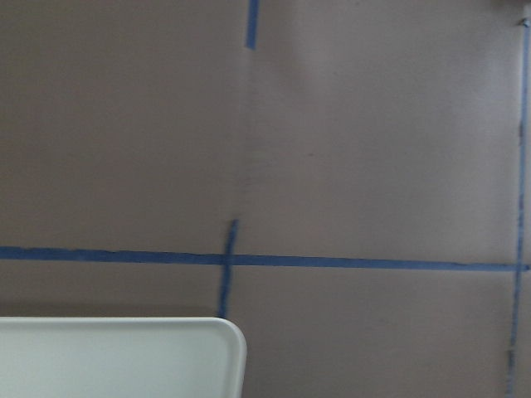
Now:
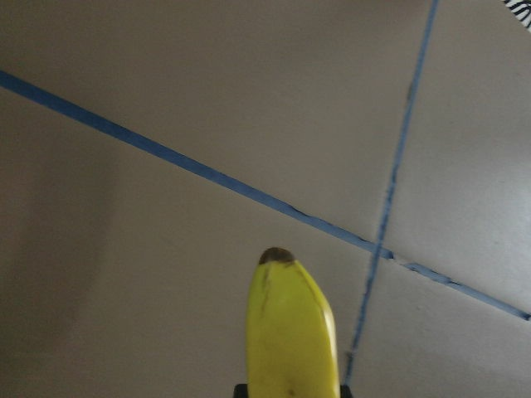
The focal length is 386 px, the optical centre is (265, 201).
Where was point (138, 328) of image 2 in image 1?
[452, 383]
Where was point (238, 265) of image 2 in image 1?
[493, 319]
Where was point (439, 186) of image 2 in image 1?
out of view
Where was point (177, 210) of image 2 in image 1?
[450, 300]
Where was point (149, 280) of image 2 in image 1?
[449, 351]
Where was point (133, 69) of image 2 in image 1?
[401, 223]
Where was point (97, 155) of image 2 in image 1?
[401, 288]
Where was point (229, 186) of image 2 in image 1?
[473, 268]
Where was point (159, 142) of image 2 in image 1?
[428, 261]
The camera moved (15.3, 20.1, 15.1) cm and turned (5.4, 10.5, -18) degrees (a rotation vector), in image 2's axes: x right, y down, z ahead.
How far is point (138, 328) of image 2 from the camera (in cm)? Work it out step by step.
In image 1: (452, 383)
Lens distortion: small
Corrected for the turn = (452, 383) rotated by (-5.4, -10.5, 18) degrees = (311, 456)
Parallax in x = 311 − 138 = 173 px
Pixels from centre = 311 − 265 = 46 px
Depth = (focal length × move right − pixels from centre × move ahead) / parallax = (386 × 15.3 − 46 × 15.1) / 173 = (5905.8 − 694.6) / 173 = 5211.2 / 173 = 30.1 cm
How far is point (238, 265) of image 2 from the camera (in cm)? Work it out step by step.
In image 1: (493, 319)
Lens distortion: small
Corrected for the turn = (493, 319) rotated by (-5.4, -10.5, 18) degrees = (364, 401)
Parallax in y = 401 − 265 = 136 px
Pixels from centre = 401 − 201 = 200 px
Depth = (focal length × move down − pixels from centre × move ahead) / parallax = (386 × 20.1 − 200 × 15.1) / 136 = (7758.6 − 3020) / 136 = 4738.6 / 136 = 34.8 cm
